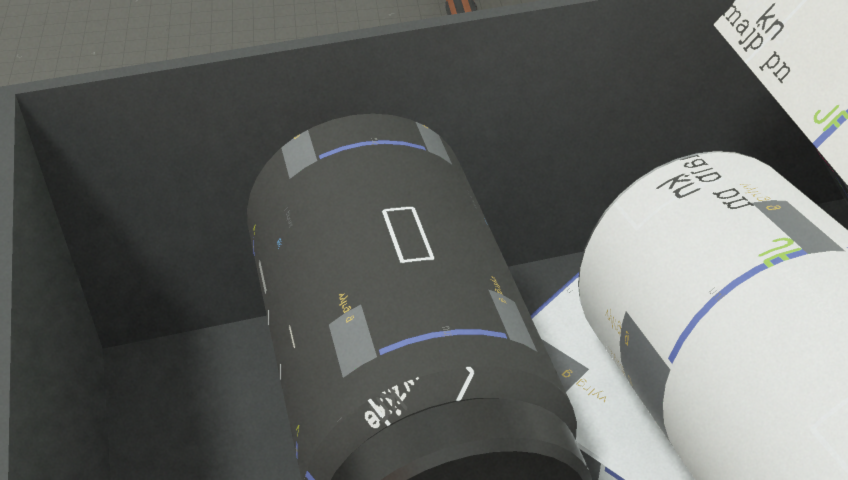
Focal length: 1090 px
Which one is more distant from the lens: the spot at pixel 643,59 or the spot at pixel 626,403?
Answer:
The spot at pixel 643,59
What depth does the camera see the spot at pixel 526,285 at?
Answer:
42.6 cm
Do you think the spot at pixel 589,466 or the spot at pixel 788,165 is closer to the camera?
Answer:
The spot at pixel 589,466
What's the distance to the spot at pixel 774,228 from the camera position?
Answer:
24.9 cm
Compute the depth of the spot at pixel 427,24 in camera coordinates.
Answer:
34.9 cm
How long would a straight line from the spot at pixel 589,466 to the spot at pixel 774,228 be?
Answer:
8.8 cm
